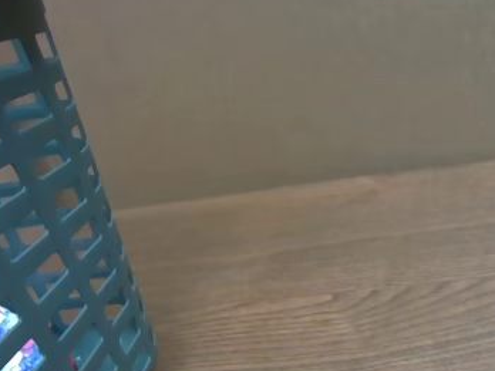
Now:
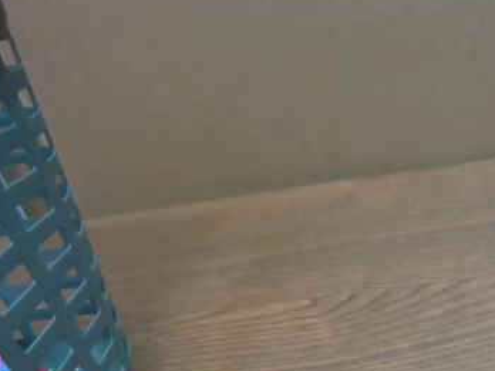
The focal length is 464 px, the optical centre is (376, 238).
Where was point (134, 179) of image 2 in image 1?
[158, 173]
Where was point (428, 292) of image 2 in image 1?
[451, 289]
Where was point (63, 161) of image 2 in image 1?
[95, 153]
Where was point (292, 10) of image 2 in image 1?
[317, 6]
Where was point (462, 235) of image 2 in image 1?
[485, 233]
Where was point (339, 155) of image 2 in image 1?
[360, 151]
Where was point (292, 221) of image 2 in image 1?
[313, 216]
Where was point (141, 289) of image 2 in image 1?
[164, 281]
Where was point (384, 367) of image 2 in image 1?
[406, 364]
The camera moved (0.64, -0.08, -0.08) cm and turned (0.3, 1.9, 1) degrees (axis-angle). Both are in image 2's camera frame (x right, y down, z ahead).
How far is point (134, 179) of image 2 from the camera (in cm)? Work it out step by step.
Same point in image 1: (158, 173)
Lens distortion: small
Without the rotation = (158, 173) rotated by (-0.3, -1.9, -1) degrees = (138, 178)
Shift in x = 138 − 134 = 4 px, too small to triangulate
Estimated depth ≈ 65.6 cm
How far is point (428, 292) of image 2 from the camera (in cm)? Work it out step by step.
Same point in image 1: (451, 289)
Lens distortion: small
Without the rotation = (451, 289) rotated by (-0.3, -1.9, -1) degrees = (436, 290)
Shift in x = 436 − 428 = 8 px, too small to triangulate
Estimated depth ≈ 39.1 cm
